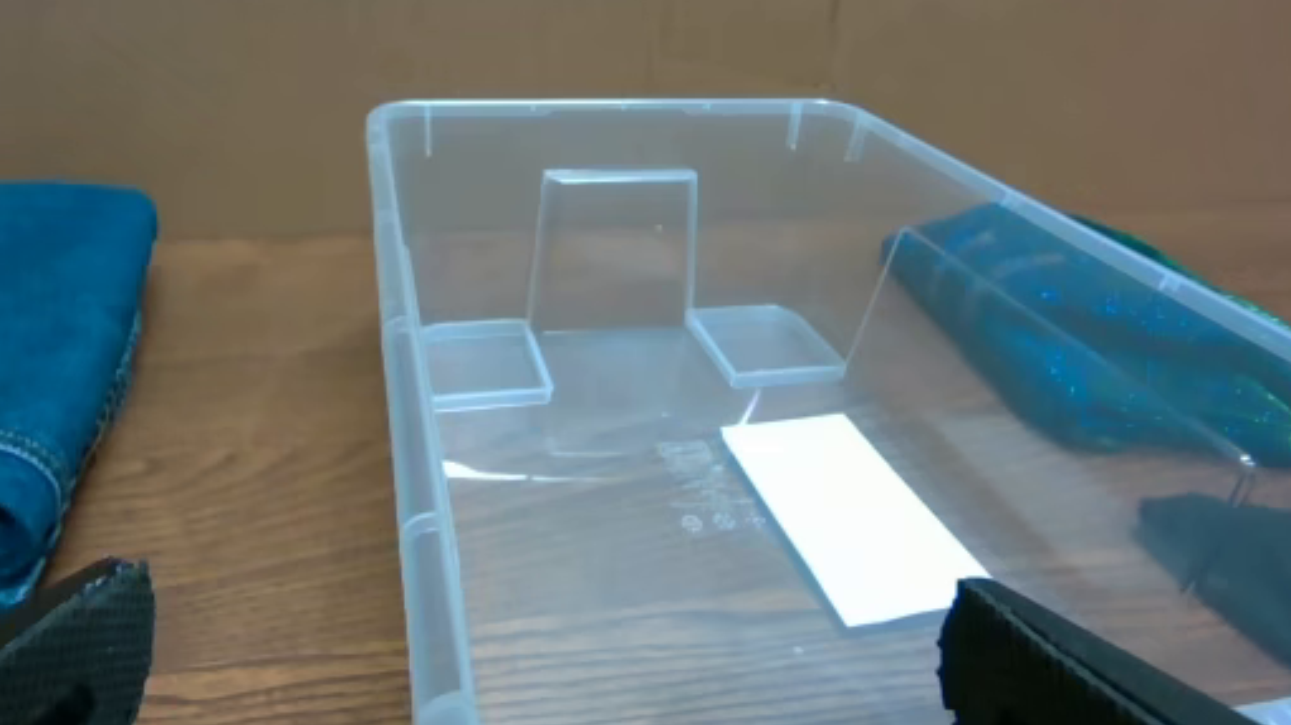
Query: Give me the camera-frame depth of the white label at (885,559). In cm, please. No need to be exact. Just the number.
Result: 34
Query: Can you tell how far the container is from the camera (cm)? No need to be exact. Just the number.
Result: 49
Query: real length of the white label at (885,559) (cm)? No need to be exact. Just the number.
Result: 12
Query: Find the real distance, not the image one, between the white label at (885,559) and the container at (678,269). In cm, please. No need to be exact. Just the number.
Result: 21
